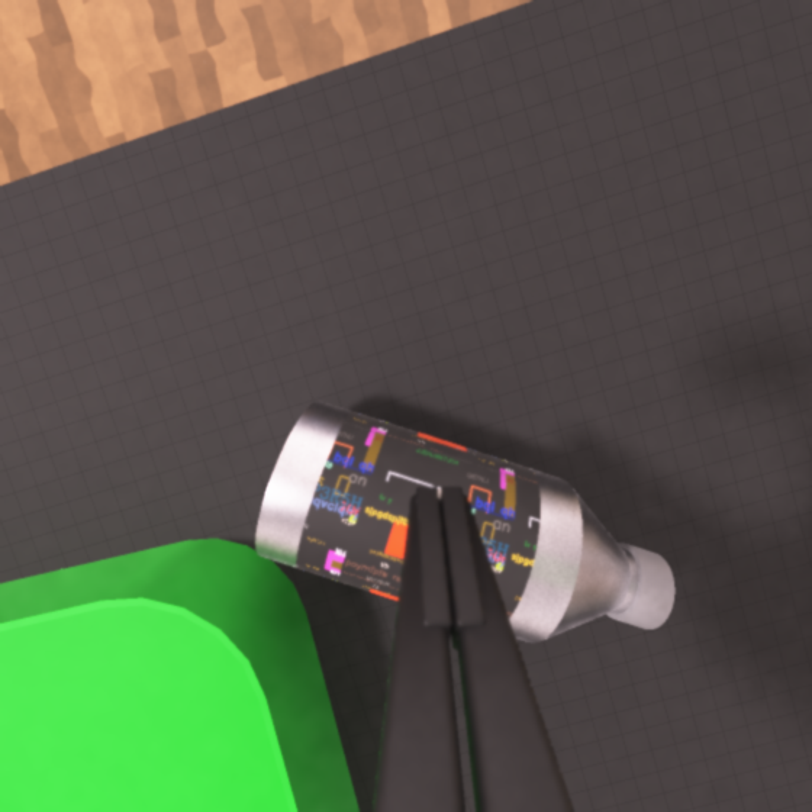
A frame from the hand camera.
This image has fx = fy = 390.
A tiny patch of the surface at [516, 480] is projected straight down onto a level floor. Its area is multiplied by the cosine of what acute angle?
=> About 64 degrees.
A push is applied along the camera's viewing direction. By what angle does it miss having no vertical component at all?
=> About 86 degrees.
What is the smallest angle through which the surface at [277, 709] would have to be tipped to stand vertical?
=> About 1 degree.
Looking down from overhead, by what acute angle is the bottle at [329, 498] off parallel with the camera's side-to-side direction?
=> About 18 degrees.
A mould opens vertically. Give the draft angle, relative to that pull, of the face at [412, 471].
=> About 47 degrees.
